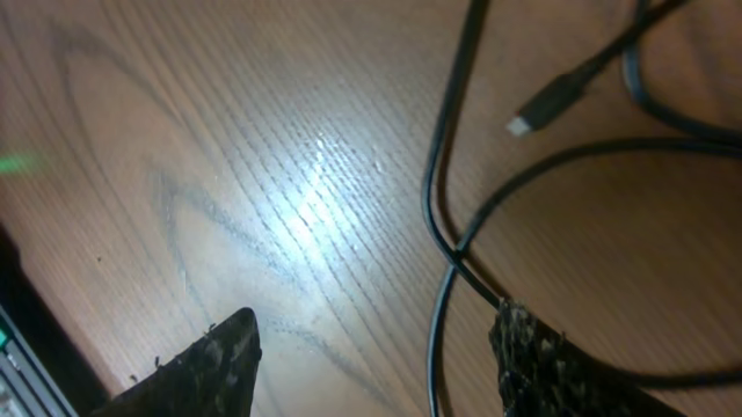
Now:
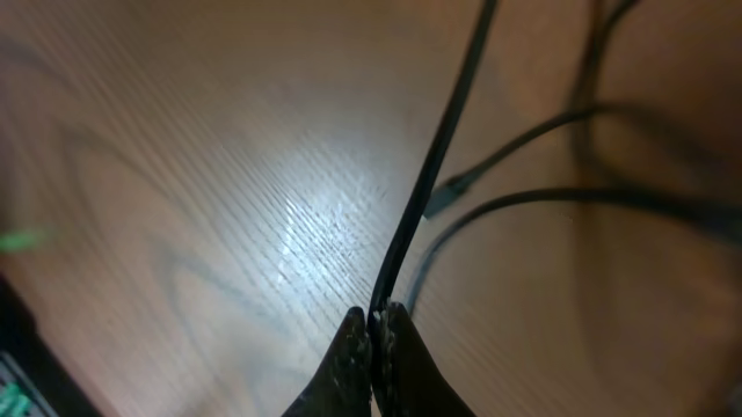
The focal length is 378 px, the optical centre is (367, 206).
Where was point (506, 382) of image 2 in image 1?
hidden
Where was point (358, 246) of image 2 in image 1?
[400, 192]
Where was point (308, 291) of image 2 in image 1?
[333, 242]
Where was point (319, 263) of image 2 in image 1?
[349, 210]
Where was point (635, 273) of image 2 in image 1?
out of view
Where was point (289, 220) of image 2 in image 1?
[318, 156]
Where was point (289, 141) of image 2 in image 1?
[328, 58]
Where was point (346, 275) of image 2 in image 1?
[380, 226]
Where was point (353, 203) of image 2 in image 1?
[399, 139]
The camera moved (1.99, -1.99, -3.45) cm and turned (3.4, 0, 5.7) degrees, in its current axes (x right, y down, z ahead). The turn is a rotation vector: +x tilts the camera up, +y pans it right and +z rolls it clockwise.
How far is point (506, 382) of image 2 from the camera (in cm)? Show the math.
Same point in image 1: hidden, so can't triangulate
Depth: about 20.1 cm
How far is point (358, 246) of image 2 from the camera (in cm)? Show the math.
Same point in image 1: (400, 192)
Lens distortion: small
Corrected for the turn = (400, 192) rotated by (-3.4, 0, -5.7) degrees = (400, 211)
Parallax in x = 400 - 358 = 42 px
Pixels from centre = 400 - 367 = 33 px
Depth = (focal length * move right - pixels from centre * move ahead) / parallax = (378 * 1.99 - 33 * (-3.45)) / 42 = (752.22 - (-113.85)) / 42 = 866.07 / 42 = 20.6 cm
